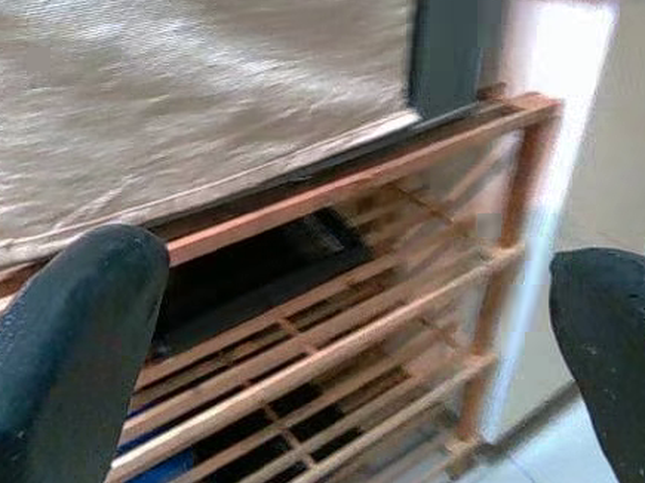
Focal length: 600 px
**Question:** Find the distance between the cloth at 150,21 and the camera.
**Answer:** About 0.313 meters.

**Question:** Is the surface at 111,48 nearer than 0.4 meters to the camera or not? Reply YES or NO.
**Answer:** YES.

